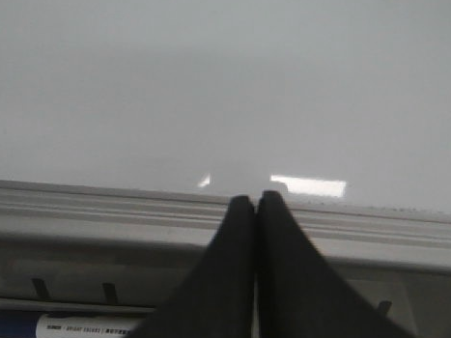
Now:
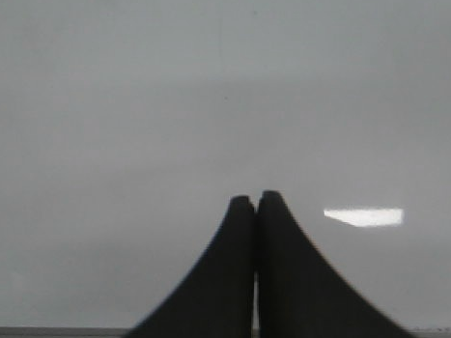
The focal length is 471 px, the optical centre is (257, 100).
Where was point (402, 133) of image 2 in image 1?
[380, 10]
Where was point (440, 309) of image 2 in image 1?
[397, 192]
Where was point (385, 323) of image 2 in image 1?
on the gripper
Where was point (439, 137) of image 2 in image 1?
[418, 18]
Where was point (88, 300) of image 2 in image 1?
[16, 152]
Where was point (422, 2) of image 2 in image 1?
out of view
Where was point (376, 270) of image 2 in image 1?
[335, 148]
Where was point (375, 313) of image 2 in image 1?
on the gripper
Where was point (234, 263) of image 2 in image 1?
on the gripper
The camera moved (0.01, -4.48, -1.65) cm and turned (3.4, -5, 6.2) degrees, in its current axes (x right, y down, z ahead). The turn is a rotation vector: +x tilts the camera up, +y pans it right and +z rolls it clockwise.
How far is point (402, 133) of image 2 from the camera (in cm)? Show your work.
Same point in image 1: (380, 10)
Lens distortion: small
Without the rotation = (380, 10) rotated by (-3.4, 5, -6.2) degrees = (414, 22)
Disparity in y = 22 − 133 = -111 px
Pixels from centre = 22 − 100 = -78 px
Depth = (focal length × move down − pixels from centre × move ahead) ÷ disparity = (471 × (-4.48) − (-78) × (-1.65)) ÷ (-111) = (-2110.08 − 128.7) ÷ (-111) = -2238.78 ÷ (-111) = 20.2 cm
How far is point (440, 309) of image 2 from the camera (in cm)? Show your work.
Same point in image 1: (397, 192)
Lens distortion: small
Without the rotation = (397, 192) rotated by (-3.4, 5, -6.2) degrees = (456, 206)
Disparity in y = 206 − 309 = -103 px
Pixels from centre = 206 − 100 = 106 px
Depth = (focal length × move down − pixels from centre × move ahead) ÷ disparity = (471 × (-4.48) − 106 × (-1.65)) ÷ (-103) = (-2110.08 − (-174.9)) ÷ (-103) = -1935.18 ÷ (-103) = 18.8 cm
